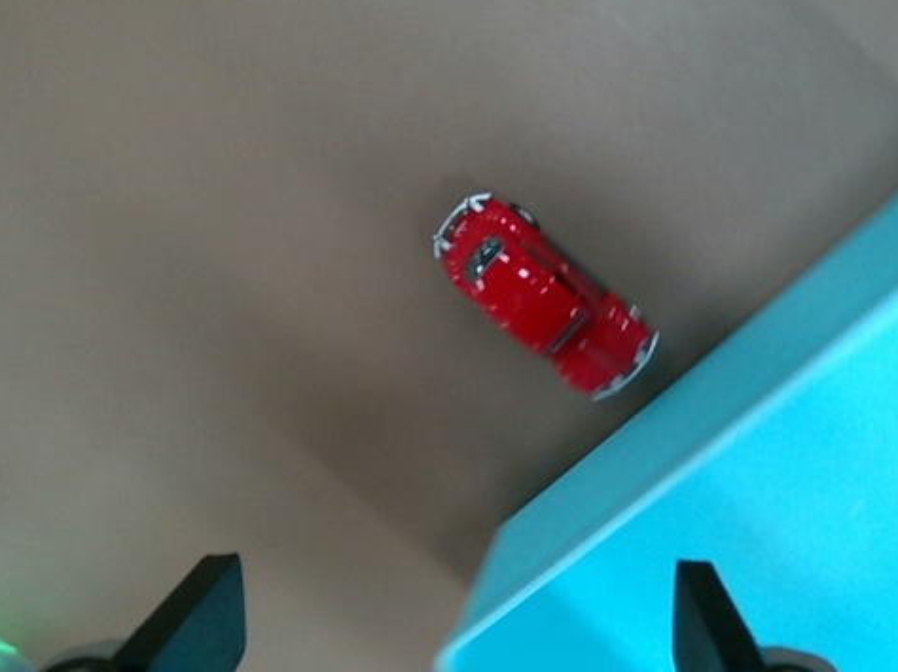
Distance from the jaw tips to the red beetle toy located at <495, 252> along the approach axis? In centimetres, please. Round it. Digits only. 16
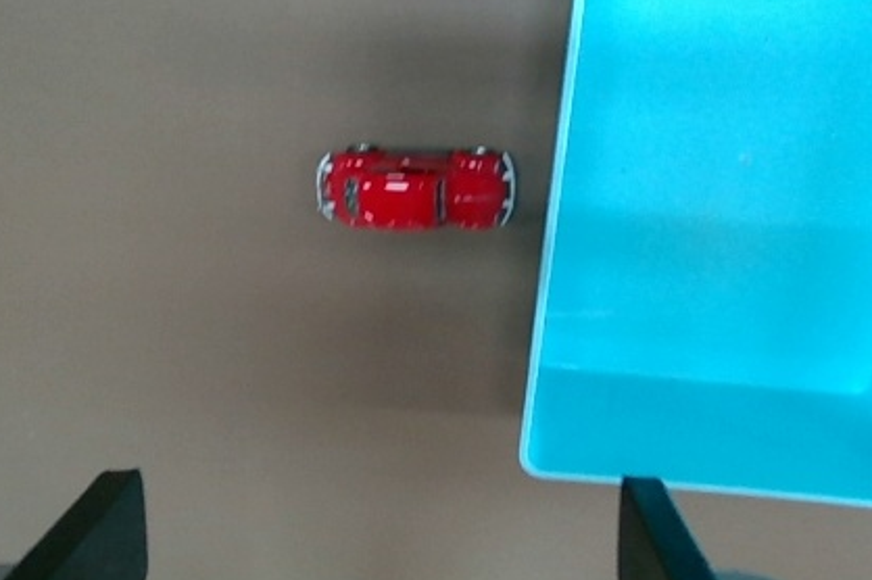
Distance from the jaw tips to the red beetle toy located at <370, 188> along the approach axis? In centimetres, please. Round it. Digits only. 29
